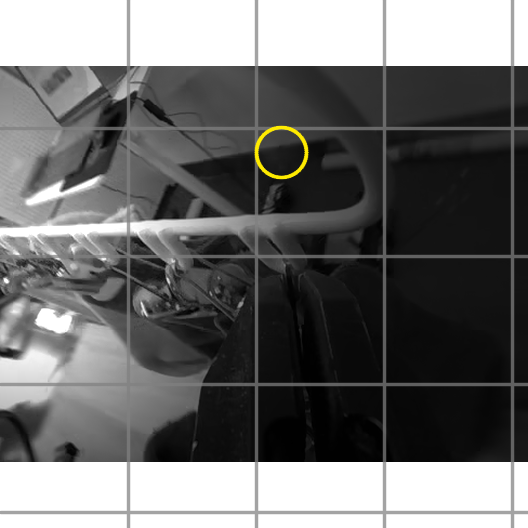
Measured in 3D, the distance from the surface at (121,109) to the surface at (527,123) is 100 centimetres.
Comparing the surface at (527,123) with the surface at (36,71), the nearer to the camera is the surface at (527,123).
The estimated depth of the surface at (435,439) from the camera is 6 centimetres.
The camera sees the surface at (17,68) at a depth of 125 centimetres.
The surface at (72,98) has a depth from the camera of 123 centimetres.
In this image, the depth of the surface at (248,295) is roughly 9 centimetres.
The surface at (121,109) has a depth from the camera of 107 centimetres.
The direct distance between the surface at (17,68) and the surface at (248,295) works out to 152 centimetres.
